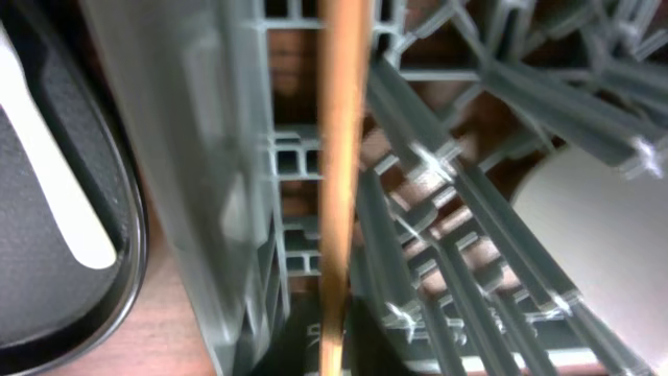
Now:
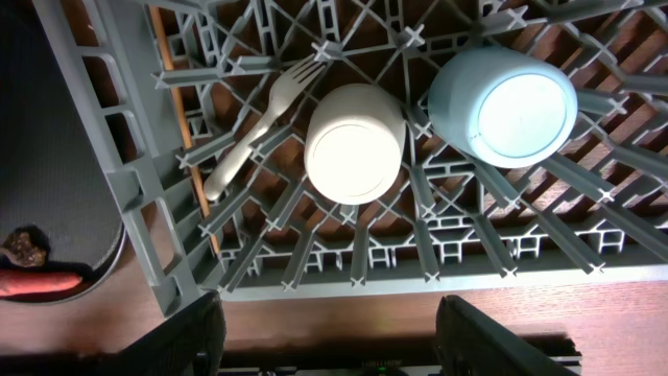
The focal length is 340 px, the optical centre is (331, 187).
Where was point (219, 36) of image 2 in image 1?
out of view
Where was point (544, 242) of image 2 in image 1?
out of view
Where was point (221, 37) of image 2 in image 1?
out of view
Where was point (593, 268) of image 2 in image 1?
out of view
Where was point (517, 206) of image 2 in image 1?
out of view
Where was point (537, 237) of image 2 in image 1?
out of view
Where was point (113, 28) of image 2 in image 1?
out of view
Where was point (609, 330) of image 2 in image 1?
out of view
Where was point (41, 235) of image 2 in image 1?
out of view
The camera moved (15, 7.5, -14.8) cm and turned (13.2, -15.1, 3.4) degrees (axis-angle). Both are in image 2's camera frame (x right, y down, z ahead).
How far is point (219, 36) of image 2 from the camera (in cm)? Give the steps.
Match in image 1: out of view, so can't triangulate
Depth ≈ 27.7 cm
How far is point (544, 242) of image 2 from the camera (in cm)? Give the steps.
Match in image 1: out of view, so can't triangulate
Depth ≈ 30.9 cm
